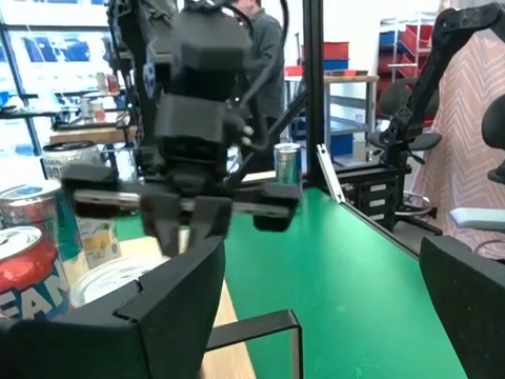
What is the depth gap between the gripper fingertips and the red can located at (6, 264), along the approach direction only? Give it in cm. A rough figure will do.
9cm
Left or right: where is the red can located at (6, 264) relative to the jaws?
left
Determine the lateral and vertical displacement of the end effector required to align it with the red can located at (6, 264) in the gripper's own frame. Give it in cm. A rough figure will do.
left 20cm, down 6cm
